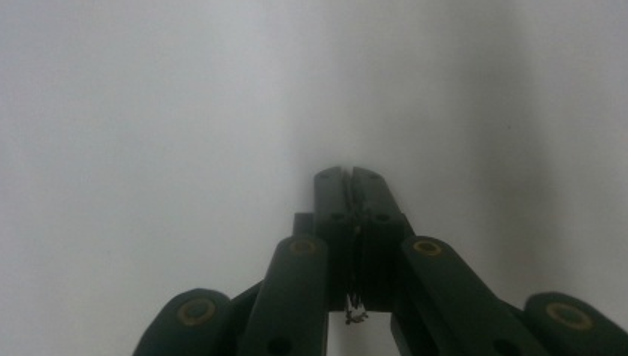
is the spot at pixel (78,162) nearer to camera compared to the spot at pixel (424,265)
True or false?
false

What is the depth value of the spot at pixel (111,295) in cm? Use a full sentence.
The range from the camera to the spot at pixel (111,295) is 11.7 cm.

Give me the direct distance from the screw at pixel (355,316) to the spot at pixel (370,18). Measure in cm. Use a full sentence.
distance from the screw at pixel (355,316) to the spot at pixel (370,18) is roughly 9.4 cm

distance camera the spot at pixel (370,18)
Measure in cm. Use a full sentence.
The estimated depth of the spot at pixel (370,18) from the camera is 10.6 cm.

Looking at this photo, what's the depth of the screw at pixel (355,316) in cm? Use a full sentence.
The distance from the camera to the screw at pixel (355,316) comes out to 9.8 cm.

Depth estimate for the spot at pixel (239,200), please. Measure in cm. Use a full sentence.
The camera sees the spot at pixel (239,200) at a depth of 11.3 cm.

